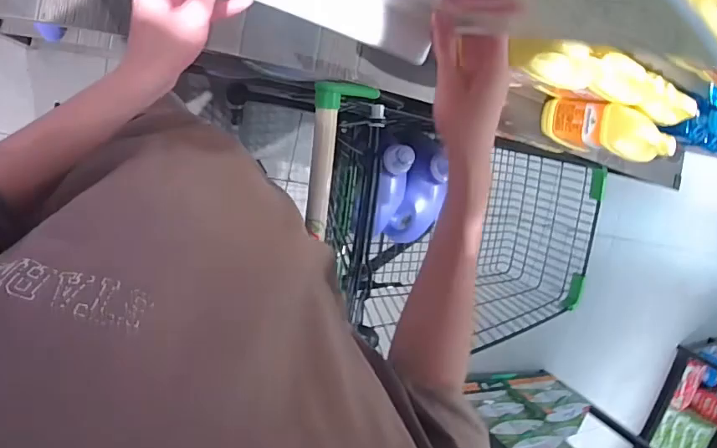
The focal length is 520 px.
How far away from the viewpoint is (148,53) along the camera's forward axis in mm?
325

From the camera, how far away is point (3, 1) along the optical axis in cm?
46.3

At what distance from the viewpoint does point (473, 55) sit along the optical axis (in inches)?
15.60

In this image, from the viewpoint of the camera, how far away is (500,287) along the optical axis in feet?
4.197

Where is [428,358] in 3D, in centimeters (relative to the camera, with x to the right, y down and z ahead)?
(6.6, 11.8, 44.9)

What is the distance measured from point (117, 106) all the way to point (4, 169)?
0.313 feet

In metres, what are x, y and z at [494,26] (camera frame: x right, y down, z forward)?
(0.118, -0.152, 0.388)

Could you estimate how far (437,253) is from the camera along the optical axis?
0.451 m

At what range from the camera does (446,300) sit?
446 millimetres

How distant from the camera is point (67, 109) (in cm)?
31.1

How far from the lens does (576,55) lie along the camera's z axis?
60.0 cm

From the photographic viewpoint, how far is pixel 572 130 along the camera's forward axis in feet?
2.558

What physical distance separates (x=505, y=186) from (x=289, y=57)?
2.789 ft

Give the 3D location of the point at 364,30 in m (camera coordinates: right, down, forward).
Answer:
(0.012, -0.170, 0.441)
